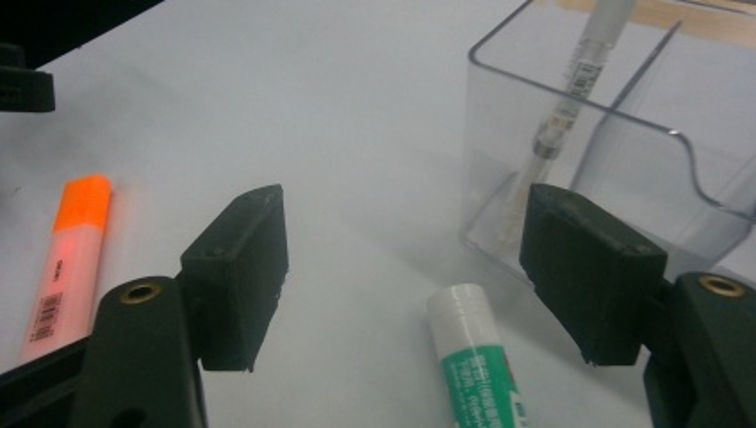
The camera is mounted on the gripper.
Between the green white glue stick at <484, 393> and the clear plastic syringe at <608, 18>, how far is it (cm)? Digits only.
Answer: 13.0
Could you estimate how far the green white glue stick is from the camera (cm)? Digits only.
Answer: 13.2
